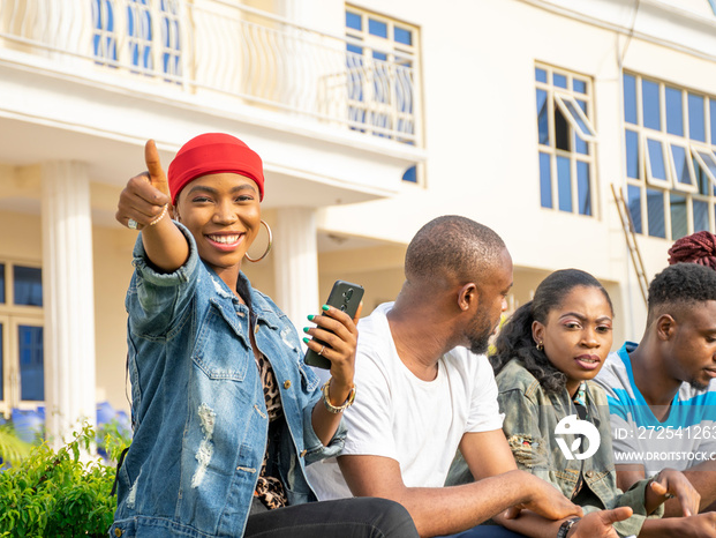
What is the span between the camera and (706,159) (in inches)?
526

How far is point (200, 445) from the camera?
2.26m

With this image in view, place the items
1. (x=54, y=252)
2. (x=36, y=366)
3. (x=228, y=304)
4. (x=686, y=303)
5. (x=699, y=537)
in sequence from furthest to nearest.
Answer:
(x=36, y=366)
(x=54, y=252)
(x=686, y=303)
(x=699, y=537)
(x=228, y=304)

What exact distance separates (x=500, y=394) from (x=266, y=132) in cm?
655

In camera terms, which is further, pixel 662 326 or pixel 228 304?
pixel 662 326

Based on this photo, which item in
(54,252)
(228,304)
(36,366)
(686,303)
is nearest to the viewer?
(228,304)

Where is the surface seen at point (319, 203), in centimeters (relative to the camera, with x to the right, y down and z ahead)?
(-41, -70, 1108)

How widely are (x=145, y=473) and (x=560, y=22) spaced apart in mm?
12705

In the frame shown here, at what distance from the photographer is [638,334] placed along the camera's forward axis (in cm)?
1495

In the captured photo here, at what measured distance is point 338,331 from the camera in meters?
2.43

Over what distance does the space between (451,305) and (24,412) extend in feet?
24.0

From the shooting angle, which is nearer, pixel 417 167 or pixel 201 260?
pixel 201 260

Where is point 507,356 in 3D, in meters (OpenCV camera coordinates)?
(0.53, 0.31, 3.67)

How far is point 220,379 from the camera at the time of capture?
2.32 m

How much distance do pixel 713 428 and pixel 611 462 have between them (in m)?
0.68

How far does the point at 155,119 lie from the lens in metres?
8.82

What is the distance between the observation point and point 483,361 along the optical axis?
321cm

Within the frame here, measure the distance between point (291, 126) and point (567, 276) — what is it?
632 cm

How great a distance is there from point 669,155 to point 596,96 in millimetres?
1338

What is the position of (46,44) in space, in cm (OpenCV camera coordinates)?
(-248, -178, 816)

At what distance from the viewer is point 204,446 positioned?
226cm

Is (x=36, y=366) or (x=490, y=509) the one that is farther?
(x=36, y=366)

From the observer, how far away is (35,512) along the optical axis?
3.10 metres
